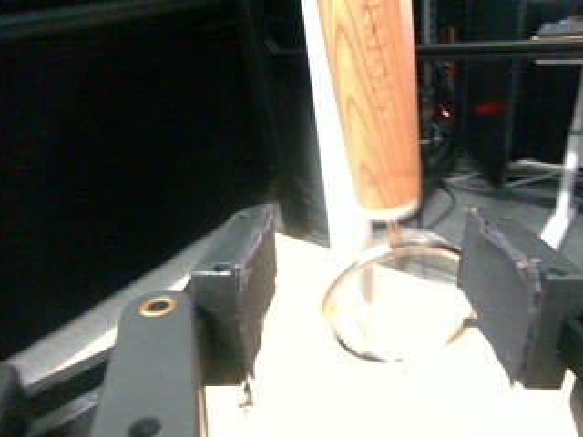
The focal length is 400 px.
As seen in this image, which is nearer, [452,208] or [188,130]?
[188,130]

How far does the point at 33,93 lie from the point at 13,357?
76.2cm

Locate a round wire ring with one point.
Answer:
[390,301]

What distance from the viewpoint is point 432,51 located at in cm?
96.1

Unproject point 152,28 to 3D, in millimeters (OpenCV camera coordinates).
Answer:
(-395, -547, 1172)

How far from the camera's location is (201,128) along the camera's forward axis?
1406 millimetres

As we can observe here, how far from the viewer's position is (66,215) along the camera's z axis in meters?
1.18

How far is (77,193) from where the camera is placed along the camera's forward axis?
1181 millimetres

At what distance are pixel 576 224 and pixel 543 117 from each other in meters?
0.54

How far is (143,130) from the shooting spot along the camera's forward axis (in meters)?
1.25

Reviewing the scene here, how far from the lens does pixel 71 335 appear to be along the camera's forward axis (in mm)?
1358

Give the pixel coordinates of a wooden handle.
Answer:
[372,101]

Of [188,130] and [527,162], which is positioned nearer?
[188,130]

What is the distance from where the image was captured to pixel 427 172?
5.843 ft

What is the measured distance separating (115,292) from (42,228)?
0.35 meters

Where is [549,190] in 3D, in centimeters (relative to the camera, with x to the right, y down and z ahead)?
(113.7, -12.5, 163.9)

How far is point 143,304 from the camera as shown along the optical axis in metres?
0.07

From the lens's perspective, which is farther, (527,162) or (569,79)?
(527,162)

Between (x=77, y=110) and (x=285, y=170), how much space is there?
2.174ft
